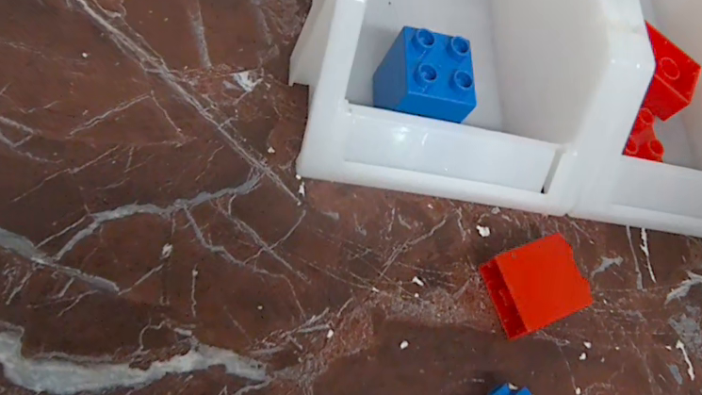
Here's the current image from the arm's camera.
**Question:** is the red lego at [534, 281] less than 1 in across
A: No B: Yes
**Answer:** A

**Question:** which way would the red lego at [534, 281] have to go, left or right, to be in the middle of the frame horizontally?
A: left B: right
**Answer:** A

